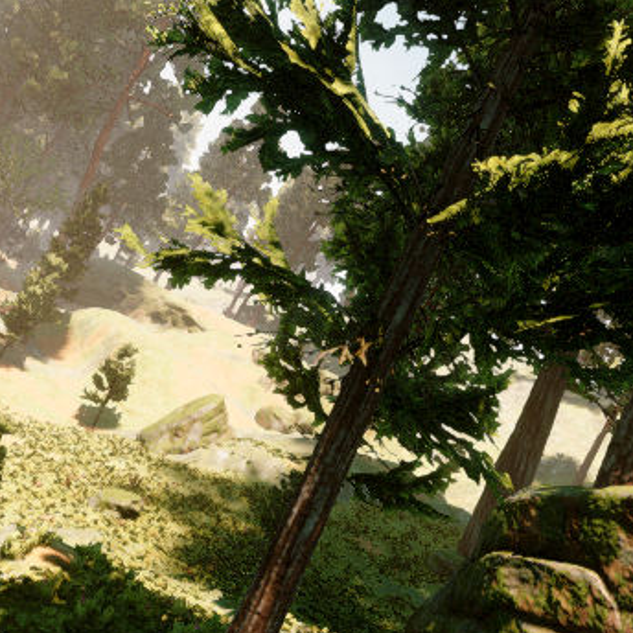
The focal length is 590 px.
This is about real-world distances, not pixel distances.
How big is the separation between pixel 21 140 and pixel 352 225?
5752 centimetres

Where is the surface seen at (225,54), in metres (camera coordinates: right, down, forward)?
(-1.04, -2.95, 6.27)

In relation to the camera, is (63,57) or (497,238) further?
(63,57)

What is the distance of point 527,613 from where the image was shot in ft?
43.8

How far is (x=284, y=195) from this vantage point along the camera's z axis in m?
77.3

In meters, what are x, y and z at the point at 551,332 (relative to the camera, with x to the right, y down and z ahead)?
(10.68, 0.52, 30.34)

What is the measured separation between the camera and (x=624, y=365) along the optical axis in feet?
24.5

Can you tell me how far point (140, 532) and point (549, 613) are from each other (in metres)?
14.7

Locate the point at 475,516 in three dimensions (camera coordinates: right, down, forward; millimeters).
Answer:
(7117, 9234, 30641)

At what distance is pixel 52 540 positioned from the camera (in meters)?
11.5

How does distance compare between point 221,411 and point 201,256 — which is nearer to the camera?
point 201,256

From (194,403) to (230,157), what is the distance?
46.0 m

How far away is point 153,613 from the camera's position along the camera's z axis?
1090 centimetres

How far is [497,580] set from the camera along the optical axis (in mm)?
13920

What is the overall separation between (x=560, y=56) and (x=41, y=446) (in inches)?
1078

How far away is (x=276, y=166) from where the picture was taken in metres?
8.56

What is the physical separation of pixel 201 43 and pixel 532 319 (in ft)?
14.8

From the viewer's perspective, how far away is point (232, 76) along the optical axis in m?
6.83

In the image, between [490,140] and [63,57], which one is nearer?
[490,140]

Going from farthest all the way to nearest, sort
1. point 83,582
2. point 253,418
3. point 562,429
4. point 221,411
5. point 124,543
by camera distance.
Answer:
point 562,429 > point 253,418 > point 221,411 > point 124,543 > point 83,582

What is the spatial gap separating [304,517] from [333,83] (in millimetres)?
5229

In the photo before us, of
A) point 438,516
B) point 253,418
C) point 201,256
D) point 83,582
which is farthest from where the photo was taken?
point 253,418

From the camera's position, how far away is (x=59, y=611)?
29.6 feet
